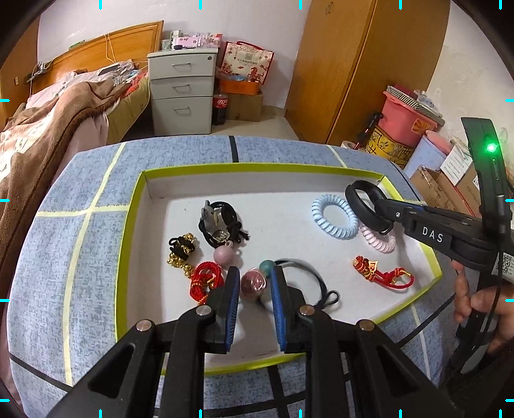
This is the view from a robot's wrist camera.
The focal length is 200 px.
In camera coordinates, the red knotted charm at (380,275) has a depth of 14.5 cm.
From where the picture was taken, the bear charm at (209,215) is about 14.5 cm away.
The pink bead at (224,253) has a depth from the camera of 13.3 cm.
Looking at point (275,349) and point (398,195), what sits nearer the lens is point (275,349).
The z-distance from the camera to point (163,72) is 77.1 cm.
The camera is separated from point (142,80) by 78.4 cm.
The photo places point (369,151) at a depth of 88.5 cm.
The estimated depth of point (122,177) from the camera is 18.1 cm.
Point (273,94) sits 141.2 cm from the camera.
